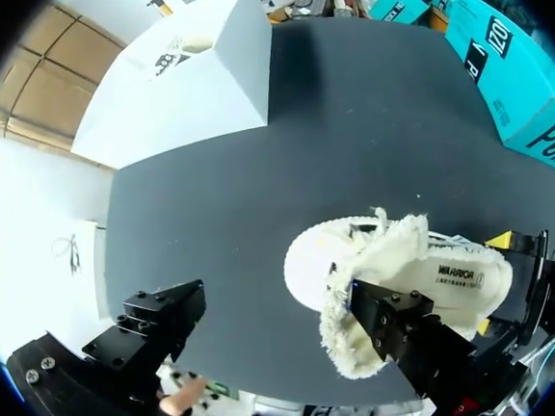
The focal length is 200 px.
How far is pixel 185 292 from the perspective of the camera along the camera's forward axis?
0.275ft

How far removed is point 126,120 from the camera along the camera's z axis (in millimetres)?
200

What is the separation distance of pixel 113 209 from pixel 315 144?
0.44 meters

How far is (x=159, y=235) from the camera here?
0.943 feet

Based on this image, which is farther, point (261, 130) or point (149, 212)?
point (149, 212)

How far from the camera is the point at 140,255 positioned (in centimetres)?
29.7

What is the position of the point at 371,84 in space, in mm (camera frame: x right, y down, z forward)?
(134, -178, 230)

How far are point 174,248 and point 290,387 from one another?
0.26 m

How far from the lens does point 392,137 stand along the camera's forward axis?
212mm

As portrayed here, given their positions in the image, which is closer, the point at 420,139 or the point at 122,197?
the point at 420,139

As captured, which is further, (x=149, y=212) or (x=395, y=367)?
(x=149, y=212)

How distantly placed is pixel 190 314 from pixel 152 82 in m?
0.21

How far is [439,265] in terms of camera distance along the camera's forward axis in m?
0.15

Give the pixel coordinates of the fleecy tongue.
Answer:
(377, 276)

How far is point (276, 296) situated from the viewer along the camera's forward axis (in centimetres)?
21.9

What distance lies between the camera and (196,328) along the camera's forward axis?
242 millimetres

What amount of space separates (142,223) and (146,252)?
5.4 centimetres

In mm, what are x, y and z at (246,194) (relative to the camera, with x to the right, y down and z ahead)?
(-39, -17, 253)
